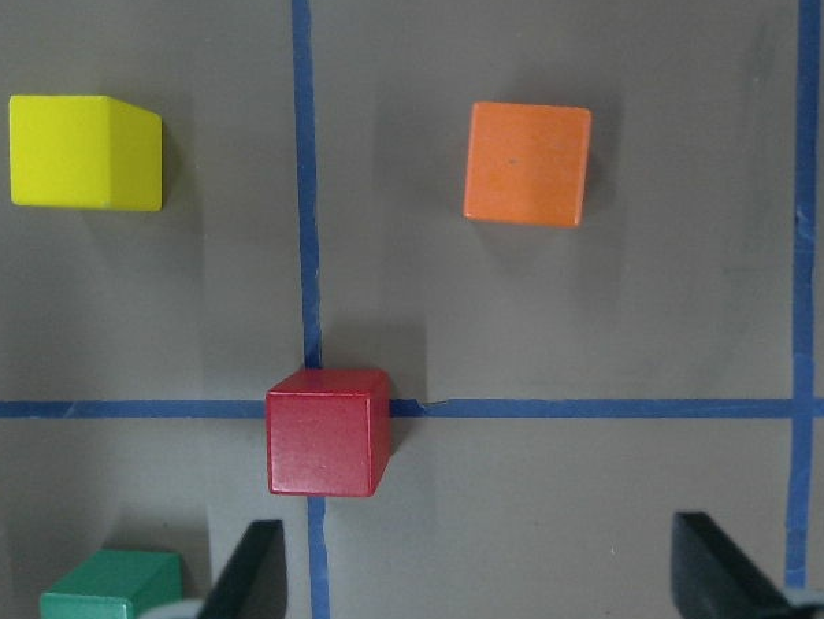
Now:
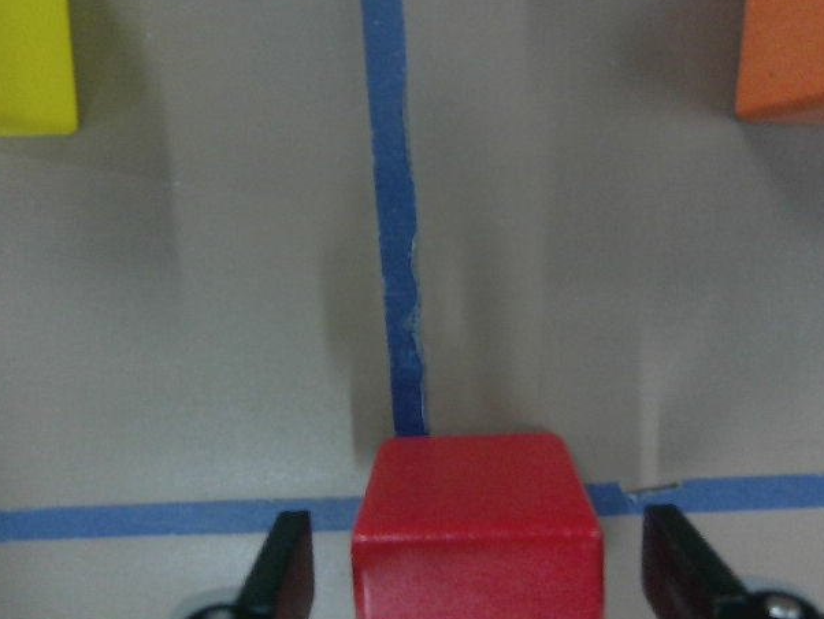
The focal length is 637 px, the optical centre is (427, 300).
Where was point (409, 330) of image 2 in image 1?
[313, 314]
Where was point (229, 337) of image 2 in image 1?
[225, 314]
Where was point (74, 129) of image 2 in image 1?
[159, 208]
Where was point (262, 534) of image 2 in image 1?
[234, 419]
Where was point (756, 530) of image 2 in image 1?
[487, 428]
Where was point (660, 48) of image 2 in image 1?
[434, 185]
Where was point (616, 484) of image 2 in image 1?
[415, 399]
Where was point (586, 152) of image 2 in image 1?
[400, 232]
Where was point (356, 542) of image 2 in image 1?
[268, 396]
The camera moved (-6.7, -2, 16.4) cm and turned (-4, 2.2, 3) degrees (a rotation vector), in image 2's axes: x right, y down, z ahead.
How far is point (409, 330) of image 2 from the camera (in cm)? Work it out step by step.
In image 1: (313, 314)
Lens distortion: small
With the camera's turn undone = (313, 314) rotated by (4, -2.2, -3) degrees = (287, 276)
Shift in x = 287 - 409 = -122 px
Pixels from centre = 287 - 427 = -140 px
Depth = (focal length * move right - pixels from centre * move ahead) / shift = (637 * (-6.7) - (-140) * 16.4) / (-122) = (-4267.9 - (-2296)) / (-122) = -1971.9 / (-122) = 16.2 cm
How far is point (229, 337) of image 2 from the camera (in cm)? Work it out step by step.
In image 1: (225, 314)
Lens distortion: small
With the camera's turn undone = (225, 314) rotated by (4, -2.2, -3) degrees = (198, 281)
Shift in y = 281 - 337 = -56 px
Pixels from centre = 281 - 300 = -19 px
Depth = (focal length * move down - pixels from centre * move ahead) / shift = (637 * (-2) - (-19) * 16.4) / (-56) = (-1274 - (-311.6)) / (-56) = -962.4 / (-56) = 17.2 cm
